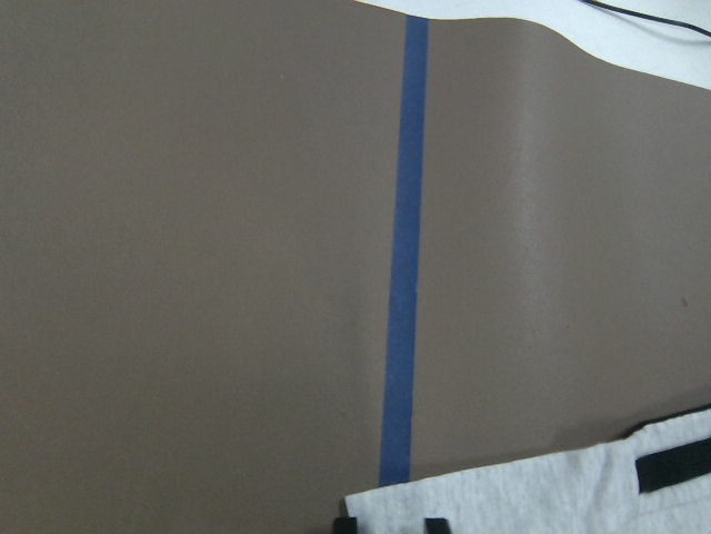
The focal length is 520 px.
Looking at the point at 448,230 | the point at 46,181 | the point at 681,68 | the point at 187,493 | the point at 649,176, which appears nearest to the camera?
the point at 187,493

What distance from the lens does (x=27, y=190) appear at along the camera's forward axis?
170 mm

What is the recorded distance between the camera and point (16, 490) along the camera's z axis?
14.3cm

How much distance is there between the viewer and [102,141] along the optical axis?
0.181 m

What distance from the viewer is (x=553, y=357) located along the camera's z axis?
19.2 cm

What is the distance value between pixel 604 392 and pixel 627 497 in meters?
0.036

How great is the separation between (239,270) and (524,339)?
10.7 cm

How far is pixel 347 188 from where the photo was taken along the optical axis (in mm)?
196

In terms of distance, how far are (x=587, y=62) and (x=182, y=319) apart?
21.5cm

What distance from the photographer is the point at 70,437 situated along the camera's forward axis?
150mm

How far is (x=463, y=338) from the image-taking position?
0.187 metres

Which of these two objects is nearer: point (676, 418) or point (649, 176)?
point (676, 418)

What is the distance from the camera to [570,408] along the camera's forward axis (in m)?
0.187

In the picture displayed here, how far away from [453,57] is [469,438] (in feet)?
0.524

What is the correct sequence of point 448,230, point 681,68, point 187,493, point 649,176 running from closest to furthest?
point 187,493 → point 448,230 → point 649,176 → point 681,68

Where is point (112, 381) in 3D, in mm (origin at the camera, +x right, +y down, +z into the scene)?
(-74, 34, 157)

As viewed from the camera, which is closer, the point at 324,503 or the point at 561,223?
the point at 324,503

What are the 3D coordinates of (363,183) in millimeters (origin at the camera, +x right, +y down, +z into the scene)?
(3, -33, 198)

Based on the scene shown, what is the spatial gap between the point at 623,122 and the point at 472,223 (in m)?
0.099

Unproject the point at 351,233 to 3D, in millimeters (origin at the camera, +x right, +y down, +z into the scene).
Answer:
(-2, -14, 191)

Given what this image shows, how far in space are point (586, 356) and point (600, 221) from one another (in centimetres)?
5.9

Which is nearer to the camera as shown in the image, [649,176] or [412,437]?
[412,437]

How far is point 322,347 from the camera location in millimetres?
175
